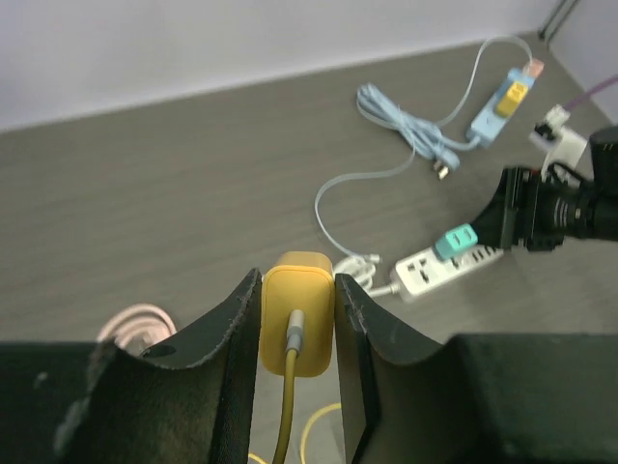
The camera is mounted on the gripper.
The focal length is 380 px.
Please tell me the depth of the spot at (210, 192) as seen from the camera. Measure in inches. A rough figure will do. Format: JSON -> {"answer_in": 22}
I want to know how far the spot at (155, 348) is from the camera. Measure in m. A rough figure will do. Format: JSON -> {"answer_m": 0.08}
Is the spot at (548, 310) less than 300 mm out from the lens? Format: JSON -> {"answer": false}
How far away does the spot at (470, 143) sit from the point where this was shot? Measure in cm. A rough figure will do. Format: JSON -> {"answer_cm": 62}
